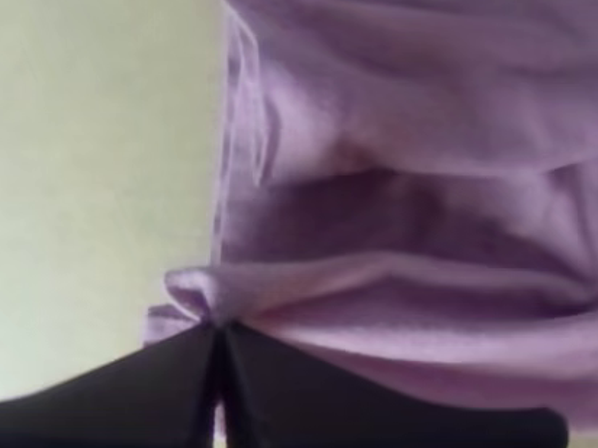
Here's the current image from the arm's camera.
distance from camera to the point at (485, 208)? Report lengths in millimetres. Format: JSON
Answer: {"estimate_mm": 159}
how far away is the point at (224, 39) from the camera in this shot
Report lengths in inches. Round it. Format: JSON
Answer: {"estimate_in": 6}
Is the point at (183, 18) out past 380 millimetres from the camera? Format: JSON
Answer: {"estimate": false}
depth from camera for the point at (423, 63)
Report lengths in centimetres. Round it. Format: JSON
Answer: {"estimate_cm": 15}
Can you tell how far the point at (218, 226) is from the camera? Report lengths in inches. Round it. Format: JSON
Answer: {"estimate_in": 6}
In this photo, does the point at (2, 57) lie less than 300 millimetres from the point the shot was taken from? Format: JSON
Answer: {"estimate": true}
